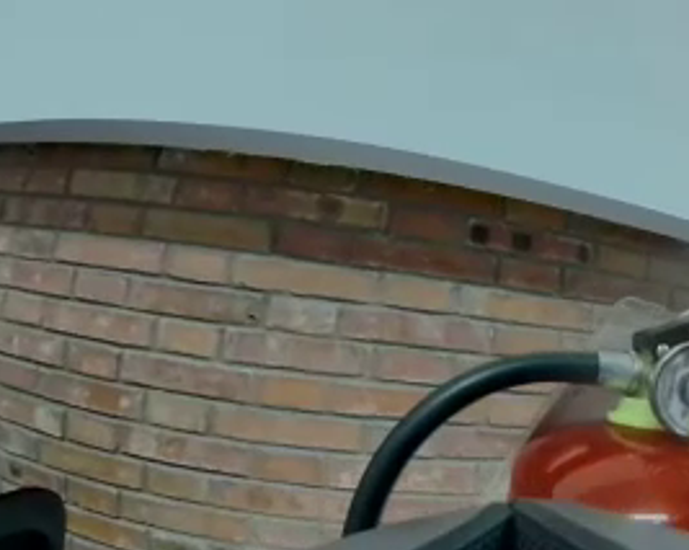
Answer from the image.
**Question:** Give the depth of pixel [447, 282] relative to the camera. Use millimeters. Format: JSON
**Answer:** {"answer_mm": 621}

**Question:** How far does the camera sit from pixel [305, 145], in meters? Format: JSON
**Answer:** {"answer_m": 0.566}

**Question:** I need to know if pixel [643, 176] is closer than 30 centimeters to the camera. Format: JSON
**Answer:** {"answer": false}

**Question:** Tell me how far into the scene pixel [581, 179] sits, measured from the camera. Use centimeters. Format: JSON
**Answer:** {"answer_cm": 47.9}

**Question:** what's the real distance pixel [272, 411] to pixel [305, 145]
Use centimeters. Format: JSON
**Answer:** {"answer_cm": 40.0}

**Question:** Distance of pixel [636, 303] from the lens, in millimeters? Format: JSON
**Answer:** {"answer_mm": 570}

